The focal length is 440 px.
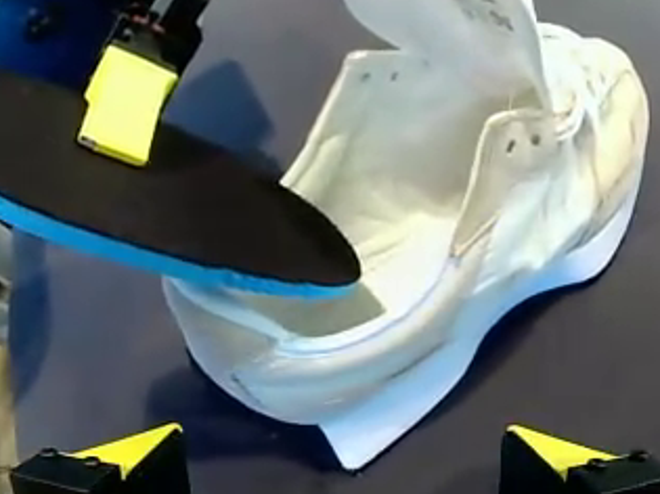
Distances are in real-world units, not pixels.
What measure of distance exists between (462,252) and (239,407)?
15.8 cm

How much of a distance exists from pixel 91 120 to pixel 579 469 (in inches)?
5.91

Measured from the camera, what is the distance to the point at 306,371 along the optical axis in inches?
5.18

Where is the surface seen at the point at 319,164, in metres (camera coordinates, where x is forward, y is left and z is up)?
(0.179, 0.004, 0.034)

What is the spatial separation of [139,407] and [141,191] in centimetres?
19.6

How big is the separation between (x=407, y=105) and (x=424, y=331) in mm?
95

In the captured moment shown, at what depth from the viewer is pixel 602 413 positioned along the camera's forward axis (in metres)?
0.16

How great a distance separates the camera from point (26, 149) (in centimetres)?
8.8

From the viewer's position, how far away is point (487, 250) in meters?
0.14

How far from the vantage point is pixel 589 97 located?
0.16 meters

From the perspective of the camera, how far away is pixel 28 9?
15.2cm

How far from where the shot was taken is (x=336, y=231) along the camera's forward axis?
16.2 centimetres

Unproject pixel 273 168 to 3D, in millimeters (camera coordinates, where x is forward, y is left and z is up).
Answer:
(328, 43, 59)

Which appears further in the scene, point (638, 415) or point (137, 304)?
point (137, 304)

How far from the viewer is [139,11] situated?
16.5 centimetres

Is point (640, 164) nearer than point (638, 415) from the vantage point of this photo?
No

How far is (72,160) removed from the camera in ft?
0.32

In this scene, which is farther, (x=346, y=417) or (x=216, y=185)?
(x=346, y=417)

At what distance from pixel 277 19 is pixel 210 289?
481 millimetres

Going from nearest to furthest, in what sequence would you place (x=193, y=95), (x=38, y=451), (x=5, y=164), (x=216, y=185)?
(x=5, y=164), (x=216, y=185), (x=38, y=451), (x=193, y=95)

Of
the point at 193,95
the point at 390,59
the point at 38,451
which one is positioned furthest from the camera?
the point at 193,95

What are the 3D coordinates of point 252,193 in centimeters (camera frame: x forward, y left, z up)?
(14.7, 2.6, 1.8)
